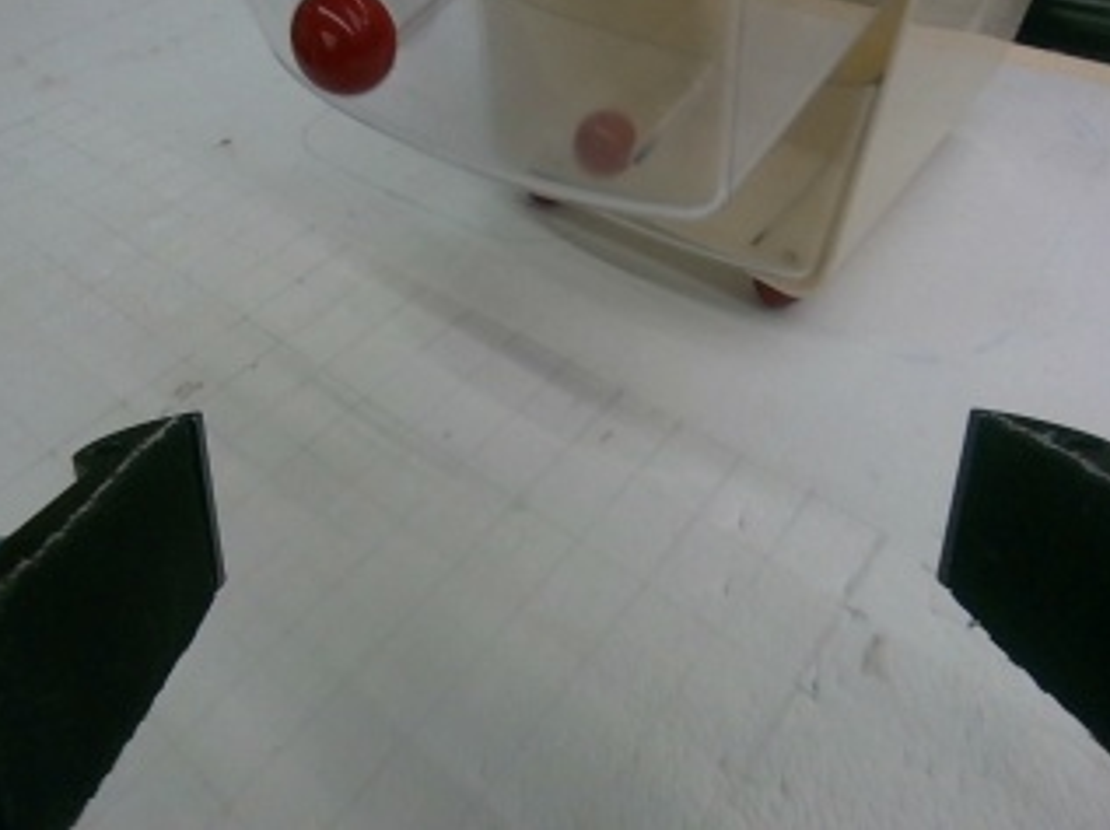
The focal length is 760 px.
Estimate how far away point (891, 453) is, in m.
0.20
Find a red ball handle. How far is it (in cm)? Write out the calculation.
Position in the image: (337, 36)
Opposite edges: (292, 42), (397, 42)
Size in the image = 397 - 292 = 105 px
Real size ≈ 1.7 cm
Depth = focal length × real size / size in the image = 760 × 1.7 / 105 = 12.3 cm
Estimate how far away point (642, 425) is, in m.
0.21
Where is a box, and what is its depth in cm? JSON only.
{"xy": [880, 134], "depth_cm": 18.9}
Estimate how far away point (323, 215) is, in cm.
28.5
